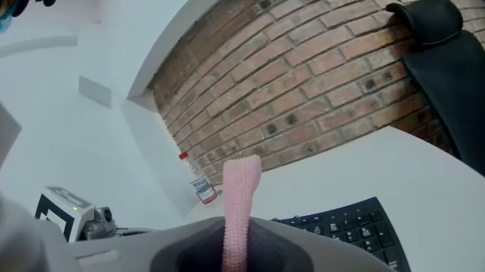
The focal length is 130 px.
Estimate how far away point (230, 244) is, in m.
0.079
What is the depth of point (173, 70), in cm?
53.6
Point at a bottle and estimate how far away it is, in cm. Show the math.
Location: (203, 186)
Edge pixels: (182, 153), (211, 200)
Apparent span = sqrt((211 - 182)^2 + (200 - 153)^2) = 55 px
True span: about 18.8 cm
Distance from the camera = focal length * true span / apparent span = 130 * 18.8 / 55 = 44.4 cm
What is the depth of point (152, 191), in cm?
54.2
